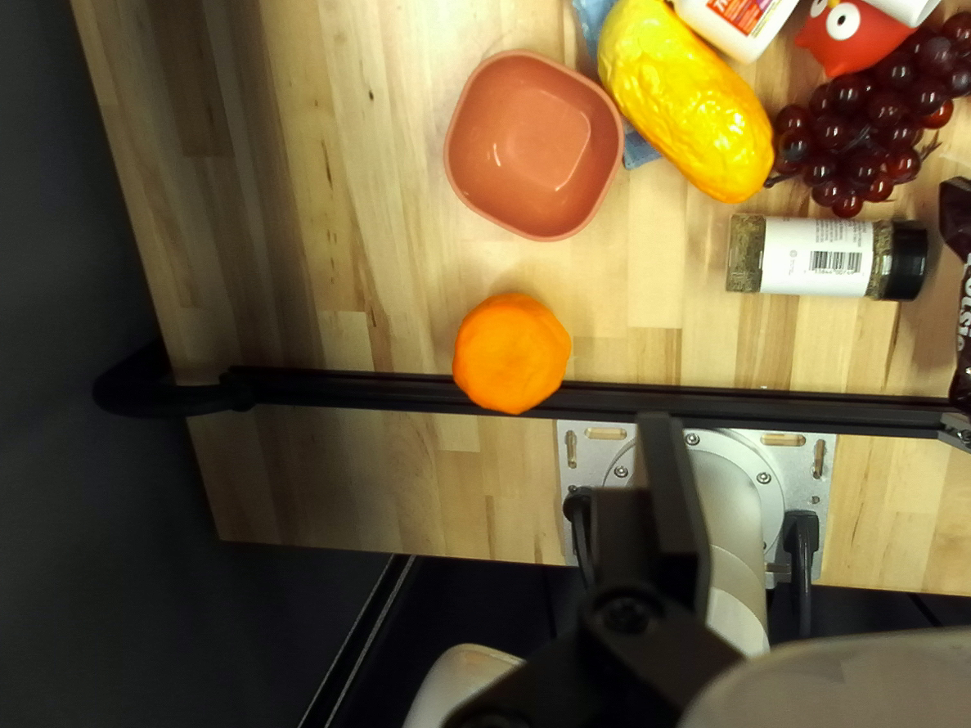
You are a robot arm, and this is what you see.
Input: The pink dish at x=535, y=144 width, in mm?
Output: 95 mm
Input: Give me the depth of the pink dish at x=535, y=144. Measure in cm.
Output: 49.9 cm
